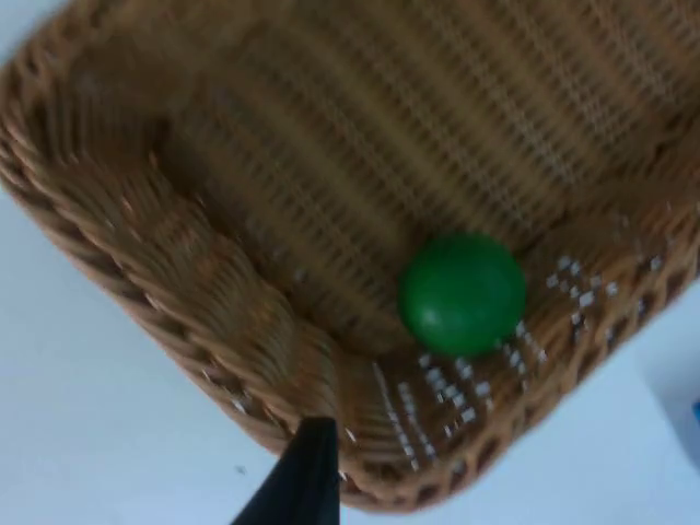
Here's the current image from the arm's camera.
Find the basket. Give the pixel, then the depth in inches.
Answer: [198, 273], 9 inches
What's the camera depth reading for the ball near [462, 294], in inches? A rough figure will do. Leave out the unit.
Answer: 9
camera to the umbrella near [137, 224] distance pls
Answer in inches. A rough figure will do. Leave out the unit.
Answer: not in this picture
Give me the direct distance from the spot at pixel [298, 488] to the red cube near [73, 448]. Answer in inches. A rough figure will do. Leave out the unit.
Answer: not found
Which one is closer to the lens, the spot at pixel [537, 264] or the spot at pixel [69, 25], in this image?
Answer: spot at pixel [69, 25]
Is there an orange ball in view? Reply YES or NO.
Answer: NO
